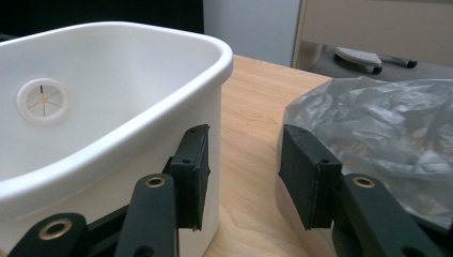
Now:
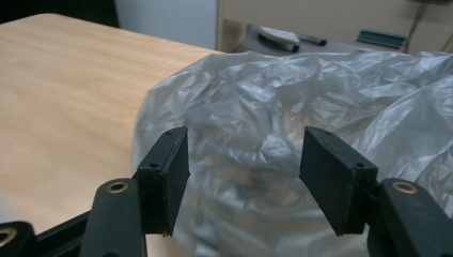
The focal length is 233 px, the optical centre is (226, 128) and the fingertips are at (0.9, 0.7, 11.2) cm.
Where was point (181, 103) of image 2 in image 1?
[310, 119]
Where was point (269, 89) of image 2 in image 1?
[396, 113]
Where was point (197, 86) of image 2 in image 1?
[322, 106]
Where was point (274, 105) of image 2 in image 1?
[402, 128]
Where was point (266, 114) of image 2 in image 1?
[396, 135]
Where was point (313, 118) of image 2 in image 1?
[439, 144]
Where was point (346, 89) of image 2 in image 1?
out of view
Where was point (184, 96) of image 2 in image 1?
[312, 114]
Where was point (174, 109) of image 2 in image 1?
[304, 124]
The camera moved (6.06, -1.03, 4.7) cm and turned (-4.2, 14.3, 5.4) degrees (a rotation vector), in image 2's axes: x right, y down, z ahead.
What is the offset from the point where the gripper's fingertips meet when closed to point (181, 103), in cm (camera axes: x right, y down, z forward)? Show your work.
Same point in image 1: (310, 119)
Lens distortion: small
With the camera's turn undone = (310, 119) rotated by (4.2, -14.3, -5.4) degrees = (247, 98)
Shift in x = 247 - 181 = 66 px
Pixels from centre = 247 - 226 = 21 px
Depth = (focal length * move right - pixels from centre * move ahead) / shift = (233 * 6.06 - 21 * 4.7) / 66 = (1411.98 - 98.7) / 66 = 1313.28 / 66 = 19.9 cm
Right of the camera = (x - centre x) * depth / focal length = (181 - 226) * 19.9 / 233 = -3.8 cm
Down from the camera = (y - centre y) * depth / focal length = (103 - 128) * 19.9 / 233 = -2.1 cm
Offset = (right, down, depth) - fingertips = (-3.8, -2.1, 19.9) - (0.9, 0.7, 11.2) = (-4.7, -2.8, 8.7) cm
Would the fingertips close on that exact spot? no
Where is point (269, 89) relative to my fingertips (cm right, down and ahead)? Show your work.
Same point in image 1: (396, 113)
Lens distortion: small
With the camera's turn undone = (396, 113) rotated by (4.2, -14.3, -5.4) degrees = (318, 87)
Shift in x = 318 - 269 = 49 px
Pixels from centre = 318 - 226 = 92 px
Depth = (focal length * move right - pixels from centre * move ahead) / shift = (233 * 6.06 - 92 * 4.7) / 49 = (1411.98 - 432.4) / 49 = 979.58 / 49 = 20.0 cm
Right of the camera = (x - centre x) * depth / focal length = (269 - 226) * 20.0 / 233 = 3.7 cm
Down from the camera = (y - centre y) * depth / focal length = (89 - 128) * 20.0 / 233 = -3.3 cm
Offset = (right, down, depth) - fingertips = (3.7, -3.3, 20.0) - (0.9, 0.7, 11.2) = (2.8, -4.0, 8.8) cm
Would the fingertips close on that exact spot? no
